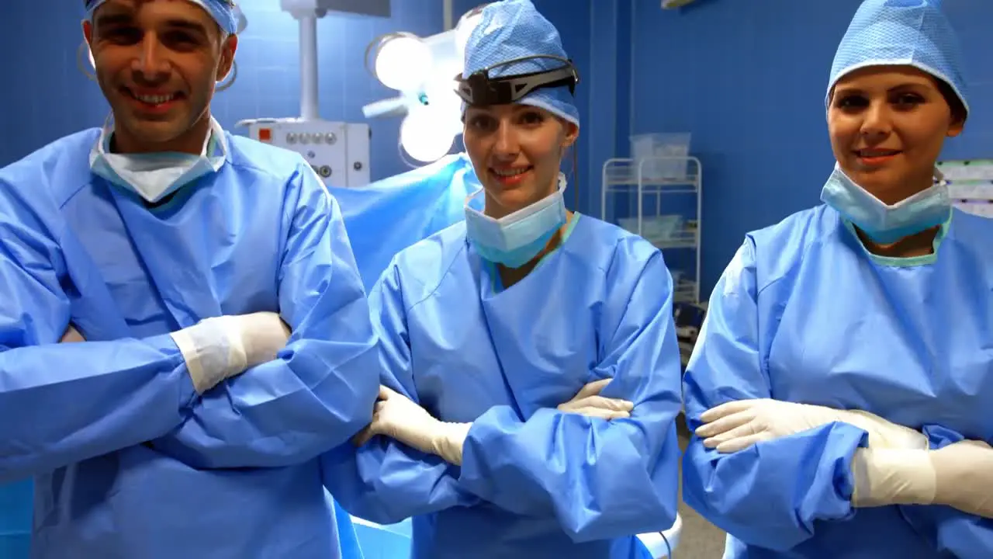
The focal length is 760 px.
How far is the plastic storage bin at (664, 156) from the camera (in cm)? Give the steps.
Edges: (631, 153), (688, 153)
Real size ≈ 29.0 cm
Size in the image = 688 - 631 = 57 px
Distance from the camera = focal length * real size / size in the image = 760 * 29.0 / 57 = 386.7 cm
